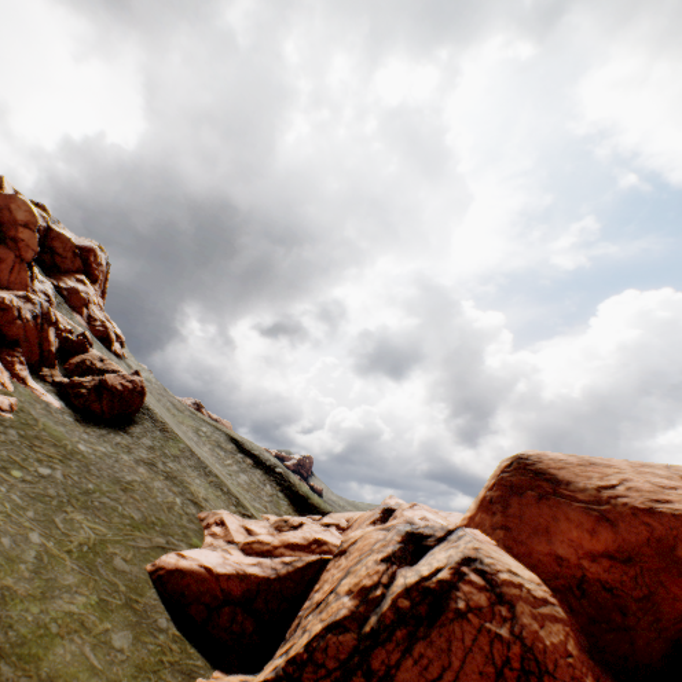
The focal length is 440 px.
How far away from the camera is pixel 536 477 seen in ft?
68.0

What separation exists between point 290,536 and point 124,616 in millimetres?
11500

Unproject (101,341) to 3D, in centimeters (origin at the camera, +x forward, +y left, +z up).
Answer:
(5373, 3085, -29)

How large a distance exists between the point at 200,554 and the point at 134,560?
3.54m

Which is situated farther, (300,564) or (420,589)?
(300,564)

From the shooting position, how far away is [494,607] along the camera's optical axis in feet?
51.0

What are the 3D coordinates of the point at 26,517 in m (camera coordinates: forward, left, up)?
(19.39, 15.20, -8.58)

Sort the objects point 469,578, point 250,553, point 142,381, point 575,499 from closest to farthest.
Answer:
1. point 469,578
2. point 575,499
3. point 250,553
4. point 142,381

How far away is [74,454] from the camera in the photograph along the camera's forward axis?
27.2m

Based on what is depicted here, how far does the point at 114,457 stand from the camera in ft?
100

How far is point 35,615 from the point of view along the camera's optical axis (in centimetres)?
1484

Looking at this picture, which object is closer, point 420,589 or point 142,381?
point 420,589

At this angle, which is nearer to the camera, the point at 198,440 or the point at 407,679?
the point at 407,679

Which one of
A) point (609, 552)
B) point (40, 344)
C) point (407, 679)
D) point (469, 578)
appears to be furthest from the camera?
point (40, 344)

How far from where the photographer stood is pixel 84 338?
42.2 metres

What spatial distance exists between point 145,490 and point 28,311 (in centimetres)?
1787

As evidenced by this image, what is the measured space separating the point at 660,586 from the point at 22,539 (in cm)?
2638

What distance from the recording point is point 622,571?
1782cm

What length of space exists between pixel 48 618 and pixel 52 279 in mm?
46116

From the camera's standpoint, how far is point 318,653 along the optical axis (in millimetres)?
16188

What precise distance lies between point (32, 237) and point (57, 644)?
40.7 meters

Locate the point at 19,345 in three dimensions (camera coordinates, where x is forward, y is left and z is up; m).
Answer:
(32.17, 25.12, -0.48)

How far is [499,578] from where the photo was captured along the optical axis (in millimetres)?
16421
